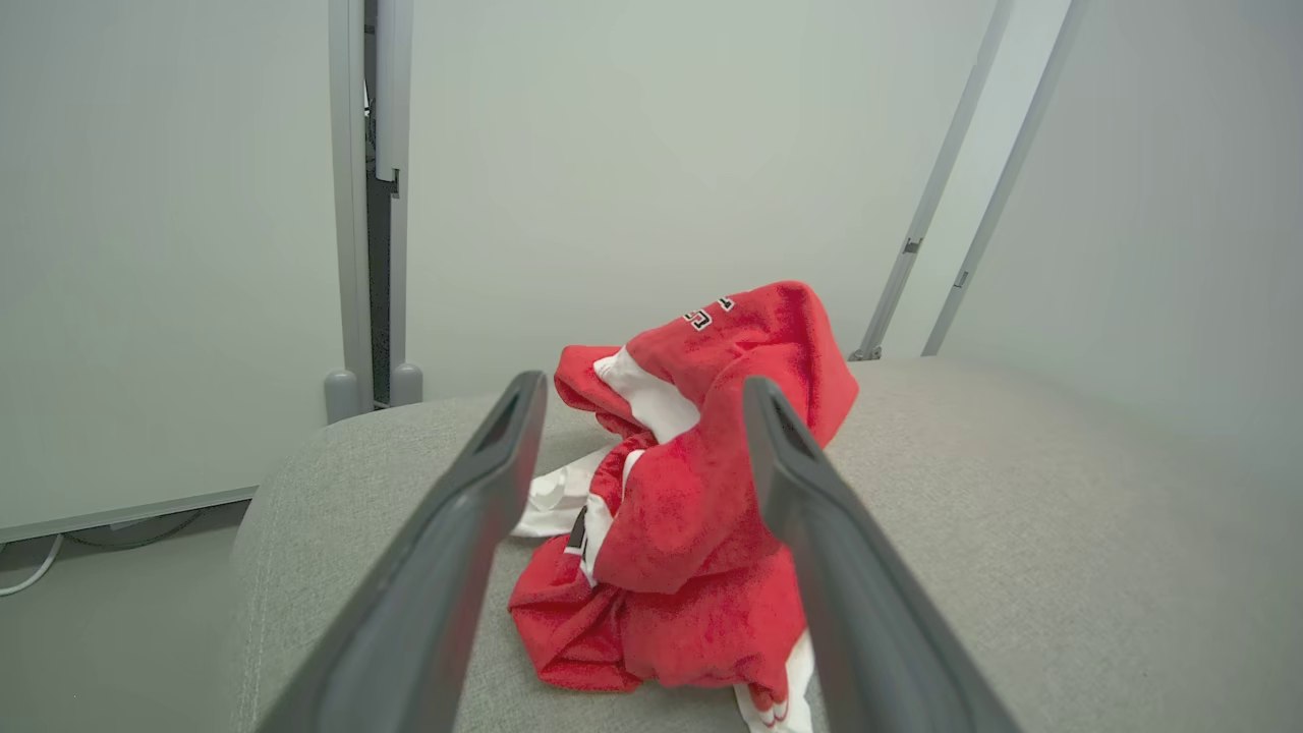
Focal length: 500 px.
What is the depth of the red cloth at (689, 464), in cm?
20.7
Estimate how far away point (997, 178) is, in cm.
98.8
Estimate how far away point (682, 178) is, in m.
0.761
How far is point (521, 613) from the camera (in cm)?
23.0
